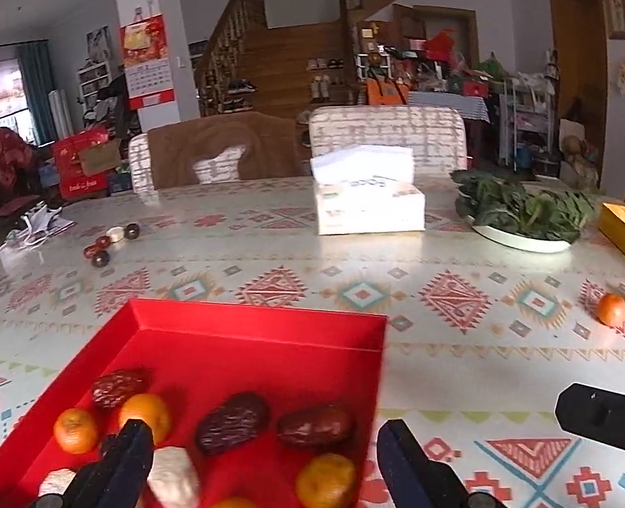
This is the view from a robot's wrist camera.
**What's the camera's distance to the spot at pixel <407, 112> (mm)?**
941 mm

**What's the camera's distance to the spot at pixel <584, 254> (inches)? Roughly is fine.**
17 in

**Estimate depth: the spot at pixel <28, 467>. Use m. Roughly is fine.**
0.19 m

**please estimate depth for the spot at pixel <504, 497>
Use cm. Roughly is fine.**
17 cm

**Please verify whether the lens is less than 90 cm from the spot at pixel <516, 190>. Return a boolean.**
True

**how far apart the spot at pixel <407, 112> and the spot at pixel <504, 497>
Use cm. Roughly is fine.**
93 cm

